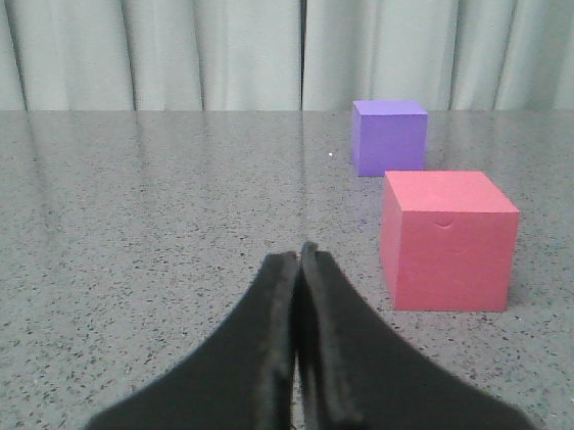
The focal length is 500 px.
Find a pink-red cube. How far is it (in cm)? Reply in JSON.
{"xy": [449, 222], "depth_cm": 25.2}
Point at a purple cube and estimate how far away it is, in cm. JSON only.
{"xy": [388, 126], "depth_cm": 44.9}
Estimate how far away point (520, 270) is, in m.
0.310
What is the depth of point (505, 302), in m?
0.269
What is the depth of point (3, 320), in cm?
26.5
